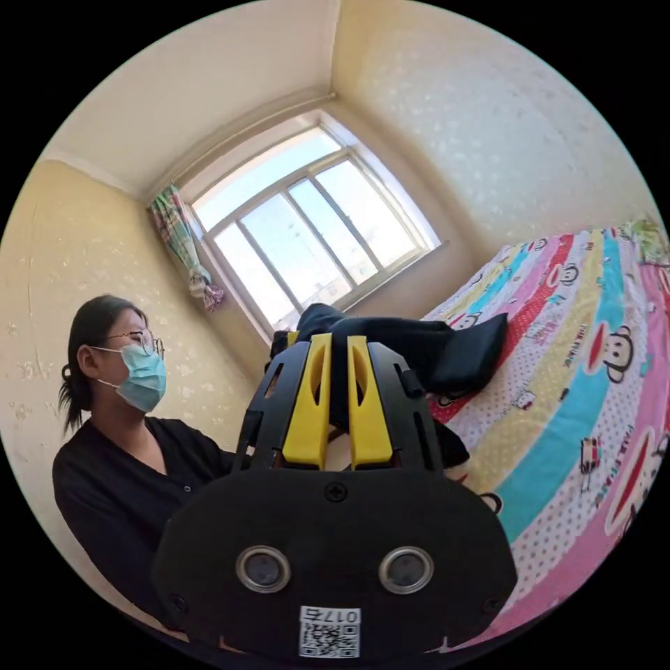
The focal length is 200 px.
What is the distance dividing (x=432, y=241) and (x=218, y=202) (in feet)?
7.259

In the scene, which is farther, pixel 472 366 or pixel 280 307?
pixel 280 307

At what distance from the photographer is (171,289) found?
3.890 ft

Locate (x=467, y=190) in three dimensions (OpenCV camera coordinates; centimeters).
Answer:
(107.5, -124.9, 109.9)

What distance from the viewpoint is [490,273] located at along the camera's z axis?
98.3 cm

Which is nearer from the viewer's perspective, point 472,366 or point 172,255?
point 472,366

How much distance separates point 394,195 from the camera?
1.559 m

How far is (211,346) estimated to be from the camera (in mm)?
1361

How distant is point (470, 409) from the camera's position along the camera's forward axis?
45.0cm

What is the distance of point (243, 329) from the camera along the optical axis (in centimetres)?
157.0

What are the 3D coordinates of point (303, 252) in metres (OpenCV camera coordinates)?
(-0.300, -0.831, 1.672)

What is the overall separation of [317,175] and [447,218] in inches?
52.90

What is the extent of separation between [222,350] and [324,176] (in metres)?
1.924

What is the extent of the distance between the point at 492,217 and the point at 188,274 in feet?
8.489

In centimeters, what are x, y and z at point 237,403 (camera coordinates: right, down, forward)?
(-70.5, 42.5, 125.6)

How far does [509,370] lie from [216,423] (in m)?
1.373

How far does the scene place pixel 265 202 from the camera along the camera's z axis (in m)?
1.559

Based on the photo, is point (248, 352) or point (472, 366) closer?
point (472, 366)

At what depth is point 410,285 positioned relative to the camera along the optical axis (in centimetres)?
153.9

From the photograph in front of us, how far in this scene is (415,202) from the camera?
1434 mm

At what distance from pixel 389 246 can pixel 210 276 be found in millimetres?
1683
